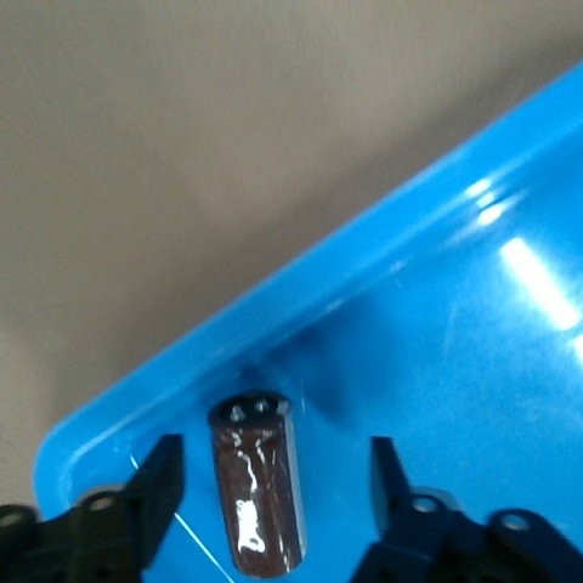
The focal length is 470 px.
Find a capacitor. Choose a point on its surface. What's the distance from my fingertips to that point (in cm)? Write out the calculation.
Where the fingertips would meet: pixel (275, 474), depth ≈ 16.4 cm
Capacitor: pixel (259, 482), depth ≈ 14.6 cm
Forward = object depth − fingertip depth = 14.6 − 16.4 = -1.8 cm
Right of the fingertips ≈ -0.4 cm
Down from the fingertips ≈ -0.4 cm
Straight-line distance = √(forward² + right² + down²) = √((-1.8)² + (-0.4)² + (-0.4)²) = 1.9 cm
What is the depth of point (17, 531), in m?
0.102
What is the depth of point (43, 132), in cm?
16.9
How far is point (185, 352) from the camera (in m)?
0.147
